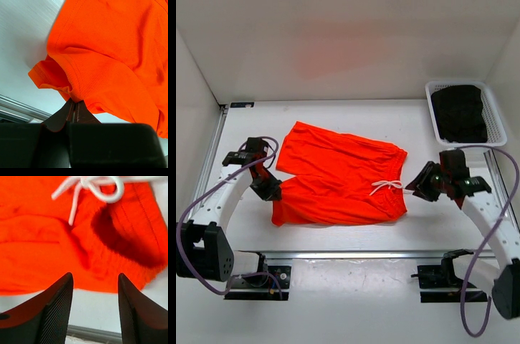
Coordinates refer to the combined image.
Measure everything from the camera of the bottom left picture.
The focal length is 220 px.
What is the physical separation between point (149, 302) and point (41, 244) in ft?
0.91

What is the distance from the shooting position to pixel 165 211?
218 millimetres

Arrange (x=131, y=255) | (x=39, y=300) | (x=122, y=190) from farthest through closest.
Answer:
(x=131, y=255)
(x=122, y=190)
(x=39, y=300)

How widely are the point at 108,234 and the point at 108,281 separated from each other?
5.9cm

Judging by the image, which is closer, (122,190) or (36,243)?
(122,190)

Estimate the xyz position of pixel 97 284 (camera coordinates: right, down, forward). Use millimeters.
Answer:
(18, 32, 282)

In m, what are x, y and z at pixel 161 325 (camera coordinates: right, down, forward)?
(0.014, 0.012, 0.038)

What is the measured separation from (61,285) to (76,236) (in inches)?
7.04

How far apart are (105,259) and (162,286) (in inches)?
3.32

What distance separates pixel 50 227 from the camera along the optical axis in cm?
32.7

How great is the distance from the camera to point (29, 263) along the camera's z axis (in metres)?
0.38

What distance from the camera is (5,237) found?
0.41 m

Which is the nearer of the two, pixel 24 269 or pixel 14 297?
pixel 24 269

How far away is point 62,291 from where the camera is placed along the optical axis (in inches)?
4.40

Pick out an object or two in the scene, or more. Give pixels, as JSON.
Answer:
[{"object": "white drawstring cord", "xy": [98, 180]}]

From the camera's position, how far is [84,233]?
279 millimetres

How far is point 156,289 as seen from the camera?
270 mm

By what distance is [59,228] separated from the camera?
0.30 metres
